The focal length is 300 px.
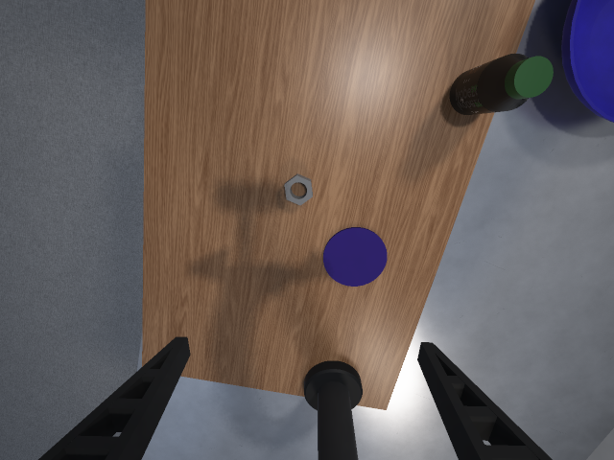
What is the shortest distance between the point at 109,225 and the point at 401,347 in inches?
45.85

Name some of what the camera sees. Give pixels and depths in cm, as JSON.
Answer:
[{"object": "coaster", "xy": [355, 256], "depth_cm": 39.5}, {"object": "nut", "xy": [294, 196], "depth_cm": 36.2}, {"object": "bottle", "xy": [501, 84], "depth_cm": 25.4}]

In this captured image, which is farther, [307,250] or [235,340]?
[235,340]

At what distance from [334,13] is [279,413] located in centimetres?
57.0

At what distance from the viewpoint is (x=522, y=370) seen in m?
0.452

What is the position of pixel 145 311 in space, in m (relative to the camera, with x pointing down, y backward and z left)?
(0.121, -0.436, 0.238)

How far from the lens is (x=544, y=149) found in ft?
1.148

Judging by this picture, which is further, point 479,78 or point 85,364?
point 85,364

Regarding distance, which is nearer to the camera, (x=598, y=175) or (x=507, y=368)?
(x=598, y=175)

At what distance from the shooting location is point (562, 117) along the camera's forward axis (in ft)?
1.111

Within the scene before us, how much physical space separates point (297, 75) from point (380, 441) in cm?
58.1

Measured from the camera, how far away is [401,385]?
46.8 centimetres

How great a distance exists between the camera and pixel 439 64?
324 millimetres

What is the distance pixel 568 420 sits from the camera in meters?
0.481

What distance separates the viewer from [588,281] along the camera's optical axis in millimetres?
402

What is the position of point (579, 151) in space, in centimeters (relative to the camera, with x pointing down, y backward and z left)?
(-9.3, -35.0, -32.3)

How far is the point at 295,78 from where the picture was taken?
33.2 cm

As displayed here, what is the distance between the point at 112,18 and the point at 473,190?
116.5cm
